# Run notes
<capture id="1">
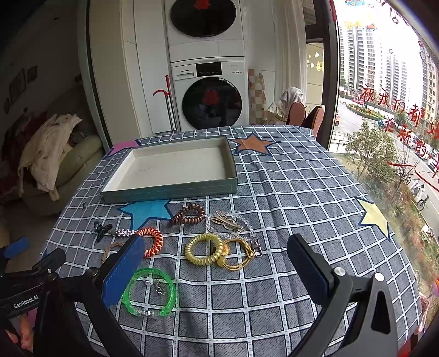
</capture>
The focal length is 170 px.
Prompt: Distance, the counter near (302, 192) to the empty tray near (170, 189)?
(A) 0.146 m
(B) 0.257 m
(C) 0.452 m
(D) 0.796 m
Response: B

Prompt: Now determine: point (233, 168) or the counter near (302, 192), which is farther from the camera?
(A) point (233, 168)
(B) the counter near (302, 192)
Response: A

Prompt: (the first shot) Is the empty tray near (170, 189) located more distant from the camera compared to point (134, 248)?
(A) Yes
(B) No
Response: A

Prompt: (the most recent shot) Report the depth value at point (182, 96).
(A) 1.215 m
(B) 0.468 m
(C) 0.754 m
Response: A

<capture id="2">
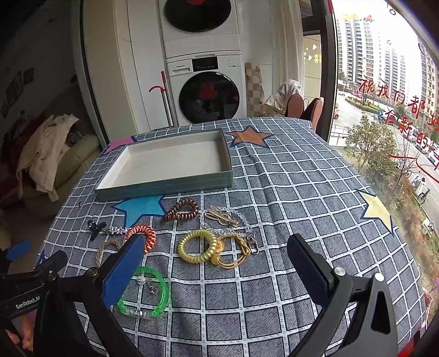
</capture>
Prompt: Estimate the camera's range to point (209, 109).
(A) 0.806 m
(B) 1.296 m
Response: B

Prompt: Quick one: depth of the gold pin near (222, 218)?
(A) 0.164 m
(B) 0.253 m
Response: B

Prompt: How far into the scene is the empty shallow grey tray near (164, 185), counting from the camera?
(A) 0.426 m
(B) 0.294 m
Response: B

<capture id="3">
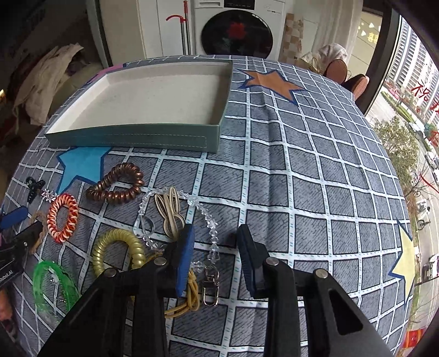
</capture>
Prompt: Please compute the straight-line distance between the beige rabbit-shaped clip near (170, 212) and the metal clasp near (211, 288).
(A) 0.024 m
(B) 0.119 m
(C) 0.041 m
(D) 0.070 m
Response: D

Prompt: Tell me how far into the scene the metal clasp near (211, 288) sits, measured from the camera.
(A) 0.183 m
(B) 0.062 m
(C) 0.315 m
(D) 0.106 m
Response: D

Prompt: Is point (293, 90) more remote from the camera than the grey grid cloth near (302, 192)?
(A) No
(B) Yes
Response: B

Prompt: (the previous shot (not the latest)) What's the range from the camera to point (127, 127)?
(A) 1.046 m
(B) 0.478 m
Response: A

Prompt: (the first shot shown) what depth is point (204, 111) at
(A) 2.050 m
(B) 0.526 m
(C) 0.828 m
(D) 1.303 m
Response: D

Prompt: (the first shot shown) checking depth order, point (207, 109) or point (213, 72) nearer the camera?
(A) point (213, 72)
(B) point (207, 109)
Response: A

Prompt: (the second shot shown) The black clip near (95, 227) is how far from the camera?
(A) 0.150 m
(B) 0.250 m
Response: B

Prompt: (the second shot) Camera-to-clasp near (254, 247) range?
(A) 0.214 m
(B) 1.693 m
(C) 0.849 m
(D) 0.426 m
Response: A

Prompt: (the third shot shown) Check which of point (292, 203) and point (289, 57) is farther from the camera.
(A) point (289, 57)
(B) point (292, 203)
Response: A

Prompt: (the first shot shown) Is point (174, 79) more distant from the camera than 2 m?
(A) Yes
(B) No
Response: B

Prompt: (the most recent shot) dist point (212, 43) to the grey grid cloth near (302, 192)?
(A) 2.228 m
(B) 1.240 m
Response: B

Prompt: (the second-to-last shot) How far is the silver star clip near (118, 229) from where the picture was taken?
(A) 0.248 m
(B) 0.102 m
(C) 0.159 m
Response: A

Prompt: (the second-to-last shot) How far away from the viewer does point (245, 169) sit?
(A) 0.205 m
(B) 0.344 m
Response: B

